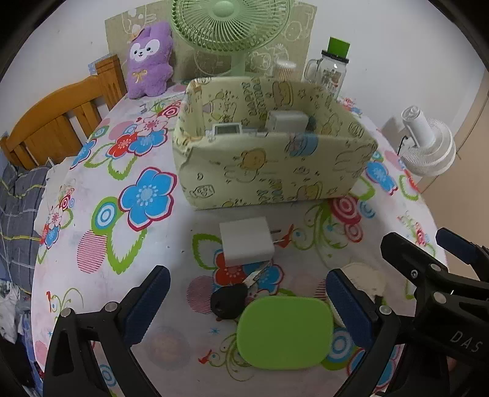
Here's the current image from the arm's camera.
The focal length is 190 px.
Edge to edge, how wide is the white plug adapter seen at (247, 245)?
4.6 cm

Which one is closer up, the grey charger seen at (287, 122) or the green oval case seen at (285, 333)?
the green oval case

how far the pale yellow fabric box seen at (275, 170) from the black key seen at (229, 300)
Straight line: 12.5 cm.

